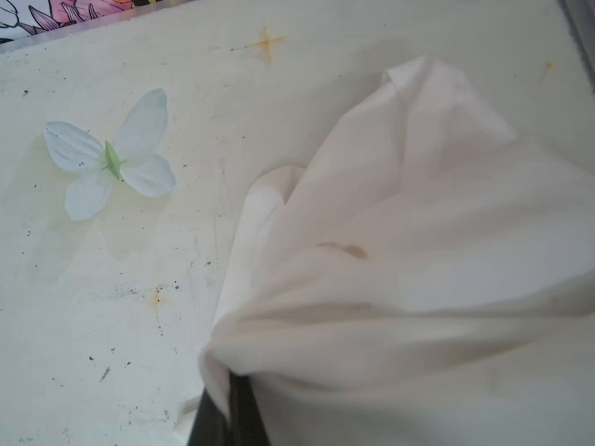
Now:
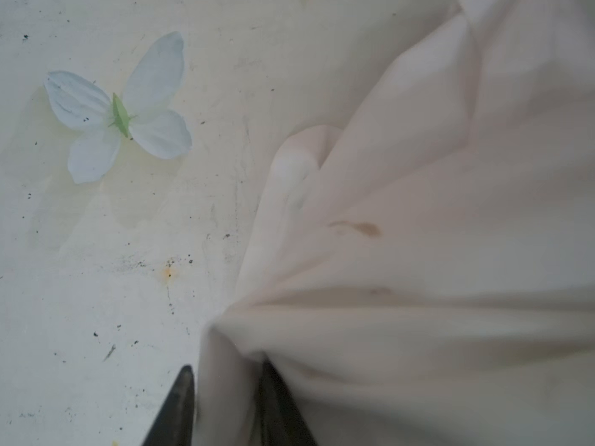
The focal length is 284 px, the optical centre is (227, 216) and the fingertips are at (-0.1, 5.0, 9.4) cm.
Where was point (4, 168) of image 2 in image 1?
[5, 208]
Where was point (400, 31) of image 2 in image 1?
[345, 88]
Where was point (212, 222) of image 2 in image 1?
[195, 251]
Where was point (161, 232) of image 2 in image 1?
[150, 262]
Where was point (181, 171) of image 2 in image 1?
[167, 207]
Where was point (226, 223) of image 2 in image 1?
[207, 252]
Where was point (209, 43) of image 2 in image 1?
[189, 98]
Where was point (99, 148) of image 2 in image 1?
[93, 189]
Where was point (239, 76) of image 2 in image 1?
[214, 125]
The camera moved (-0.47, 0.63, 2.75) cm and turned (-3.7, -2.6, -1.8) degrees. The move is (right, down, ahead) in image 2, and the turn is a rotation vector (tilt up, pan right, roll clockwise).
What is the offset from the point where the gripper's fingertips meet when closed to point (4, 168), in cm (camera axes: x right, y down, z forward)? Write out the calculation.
In image 1: (5, 208)
Lens distortion: small
Without the rotation = (5, 208) rotated by (3.7, 2.6, 1.8) degrees = (25, 184)
Disparity in x = 25 − 4 = 21 px
Pixels from centre = 25 − 227 = -202 px
Depth = (focal length × move right − pixels from centre × move ahead) / disparity = (284 × (-0.47) − (-202) × 2.75) / 21 = (-133.48 − (-555.5)) / 21 = 422.02 / 21 = 20.1 cm
Right of the camera = (x − centre x) × depth / focal length = (4 − 227) × 20.1 / 284 = -15.8 cm
Down from the camera = (y − centre y) × depth / focal length = (168 − 216) × 20.1 / 284 = -3.4 cm
Offset = (right, down, depth) − fingertips = (-15.8, -3.4, 20.1) − (-0.1, 5.0, 9.4) = (-15.7, -8.4, 10.7) cm
Would closing now pinch that exact spot? no
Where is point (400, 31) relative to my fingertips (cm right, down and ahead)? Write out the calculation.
In image 1: (345, 88)
Lens distortion: small
Without the rotation = (345, 88) rotated by (3.7, 2.6, 1.8) degrees = (369, 66)
Disparity in y = 66 − 31 = 35 px
Pixels from centre = 66 − 216 = -150 px
Depth = (focal length × move down − pixels from centre × move ahead) / disparity = (284 × 0.63 − (-150) × 2.75) / 35 = (178.92 − (-412.5)) / 35 = 591.42 / 35 = 16.9 cm
Right of the camera ≈ 10.3 cm
Down from the camera ≈ -10.4 cm
Offset = (right, down, depth) − fingertips = (10.3, -10.4, 16.9) − (-0.1, 5.0, 9.4) = (10.4, -15.4, 7.5) cm
Would closing now pinch that exact spot? no
